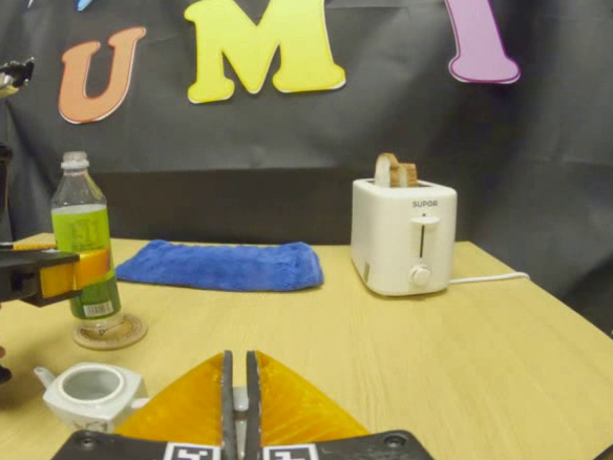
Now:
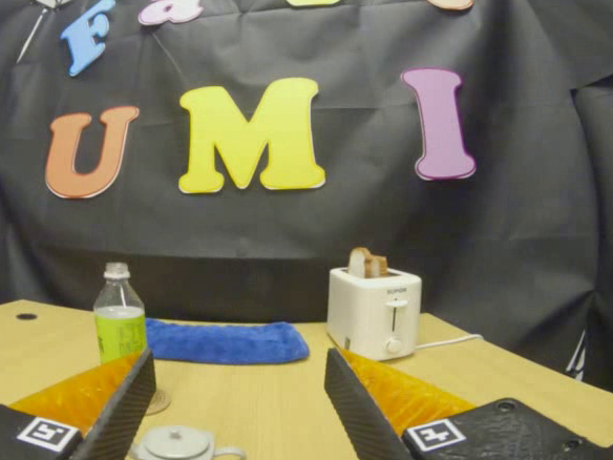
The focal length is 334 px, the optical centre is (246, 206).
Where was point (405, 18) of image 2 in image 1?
out of view
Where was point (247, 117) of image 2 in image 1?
[255, 21]
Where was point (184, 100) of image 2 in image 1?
[188, 12]
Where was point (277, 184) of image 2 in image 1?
[292, 86]
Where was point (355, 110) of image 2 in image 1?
[375, 9]
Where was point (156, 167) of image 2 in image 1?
[165, 81]
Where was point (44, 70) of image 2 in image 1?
[53, 11]
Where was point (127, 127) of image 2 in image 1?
[135, 47]
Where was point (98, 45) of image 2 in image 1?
out of view
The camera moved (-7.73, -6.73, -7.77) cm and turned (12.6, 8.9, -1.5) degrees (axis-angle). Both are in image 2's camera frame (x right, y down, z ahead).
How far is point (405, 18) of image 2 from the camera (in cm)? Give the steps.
In image 1: out of view, so can't triangulate
Depth by eye ≈ 71.6 cm
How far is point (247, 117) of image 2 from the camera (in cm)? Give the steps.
In image 1: (255, 21)
Lens distortion: too large to triangulate
Depth by eye ≈ 82.1 cm
